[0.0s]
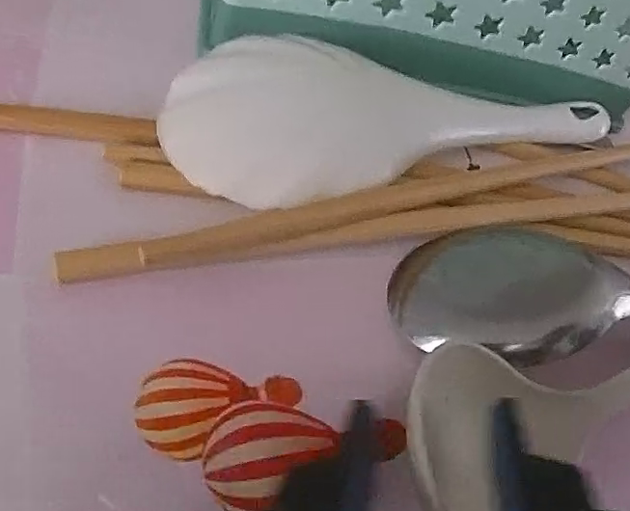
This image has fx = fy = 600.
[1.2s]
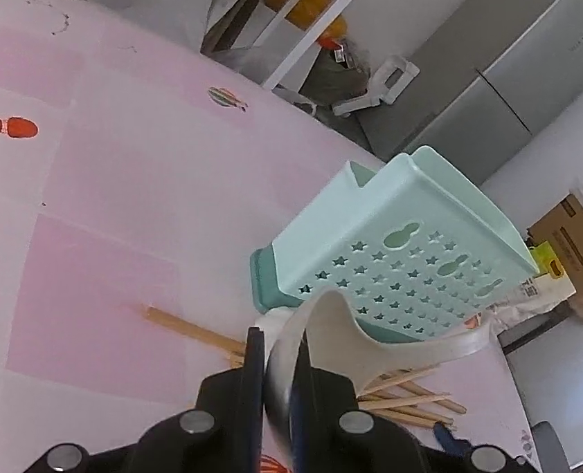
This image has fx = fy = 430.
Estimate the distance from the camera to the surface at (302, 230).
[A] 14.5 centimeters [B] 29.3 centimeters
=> [B] 29.3 centimeters
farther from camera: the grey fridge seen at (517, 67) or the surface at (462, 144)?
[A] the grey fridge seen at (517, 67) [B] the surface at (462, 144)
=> [B] the surface at (462, 144)
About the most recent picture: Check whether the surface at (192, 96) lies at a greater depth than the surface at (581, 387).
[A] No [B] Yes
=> [A] No
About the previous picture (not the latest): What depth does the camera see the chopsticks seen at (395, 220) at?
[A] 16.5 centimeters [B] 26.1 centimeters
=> [A] 16.5 centimeters
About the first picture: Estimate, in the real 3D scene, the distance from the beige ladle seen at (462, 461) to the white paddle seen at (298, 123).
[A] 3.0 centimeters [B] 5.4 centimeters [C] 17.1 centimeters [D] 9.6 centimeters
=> [D] 9.6 centimeters
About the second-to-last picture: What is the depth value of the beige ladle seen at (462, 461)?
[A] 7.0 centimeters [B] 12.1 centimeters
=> [B] 12.1 centimeters
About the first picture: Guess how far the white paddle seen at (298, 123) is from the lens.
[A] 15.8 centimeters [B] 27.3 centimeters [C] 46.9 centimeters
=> [A] 15.8 centimeters
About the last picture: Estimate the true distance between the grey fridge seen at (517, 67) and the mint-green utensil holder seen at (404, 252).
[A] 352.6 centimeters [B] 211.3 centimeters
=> [B] 211.3 centimeters
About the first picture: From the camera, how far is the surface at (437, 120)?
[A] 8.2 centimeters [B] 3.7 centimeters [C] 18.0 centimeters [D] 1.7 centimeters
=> [C] 18.0 centimeters
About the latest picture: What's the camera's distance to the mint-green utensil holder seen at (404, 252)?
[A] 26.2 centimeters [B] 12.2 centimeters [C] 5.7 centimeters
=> [A] 26.2 centimeters
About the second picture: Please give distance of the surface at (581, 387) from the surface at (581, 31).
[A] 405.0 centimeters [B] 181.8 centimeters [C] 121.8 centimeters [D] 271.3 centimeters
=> [B] 181.8 centimeters
